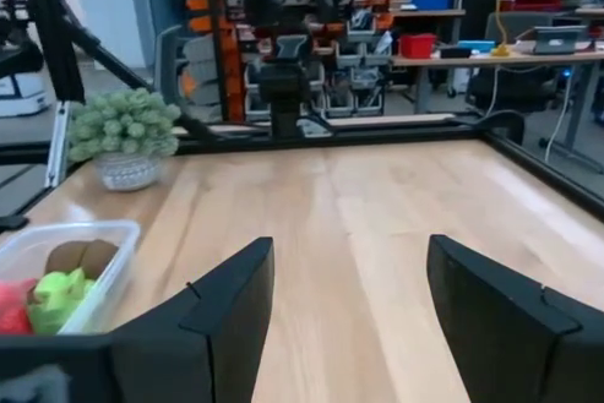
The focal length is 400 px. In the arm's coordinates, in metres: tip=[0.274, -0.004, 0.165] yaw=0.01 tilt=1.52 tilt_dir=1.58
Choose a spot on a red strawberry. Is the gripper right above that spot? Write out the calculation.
Red strawberry: at (11, 323)
Where the gripper would land: below the picture
Error right in the picture ≈ -0.230 m
Error up in the picture ≈ 0.123 m
Picture right, in the arm's axes = (cos(yaw), sin(yaw)) = (cos(0.01), sin(0.01)) = (1.000, 0.010)
Picture up, in the arm's axes = (-sin(yaw), cos(yaw)) = (-0.010, 1.000)
Move = error right × picture right + error up × picture up = -0.230 × (1.000, 0.010) + 0.123 × (-0.010, 1.000) = (-0.231, 0.121) m
New position = tip + move = (0.274, -0.004) + (-0.231, 0.121) = (0.043, 0.117) m
Length of the move = √((-0.231)² + 0.121²) = 0.261 m
Lined up (within 0.02 m)? 0.261 ≥ 0.02, so no
